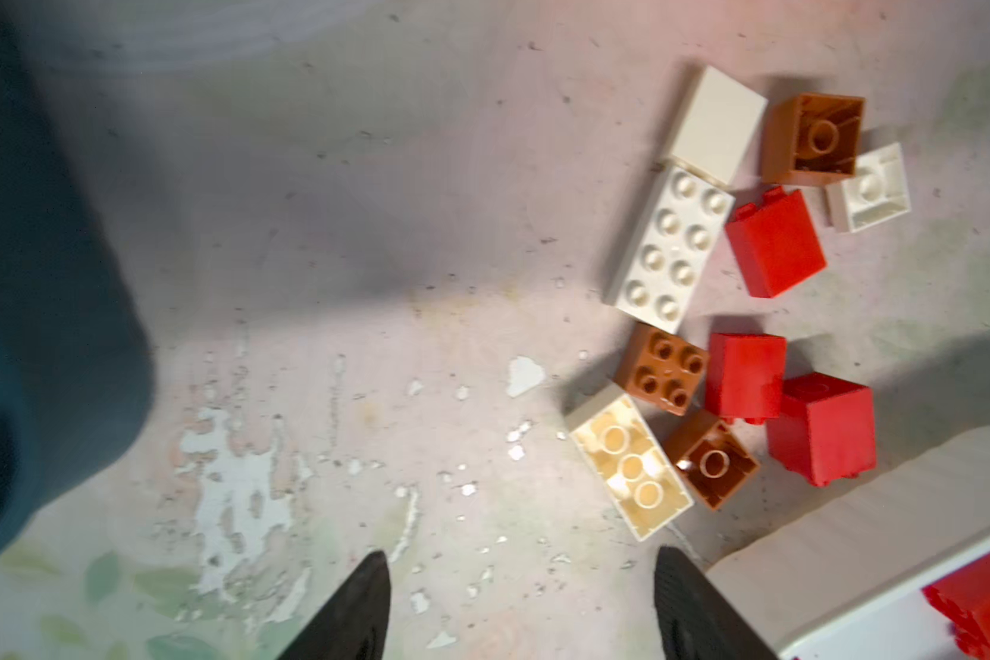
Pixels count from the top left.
I'd like the distance from the camera to the red lego @ (771, 234). (in inches)
Answer:
Maybe 7.4 in.
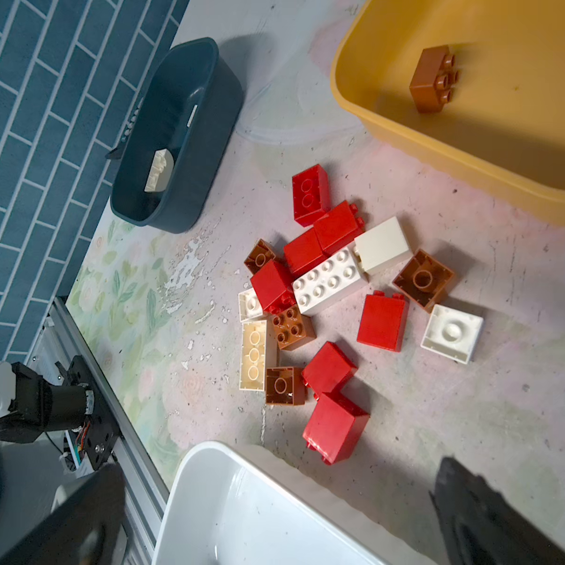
I'd like the distance from the camera to the brown lego @ (424, 277). (in inches)
Answer:
Maybe 9.7 in.
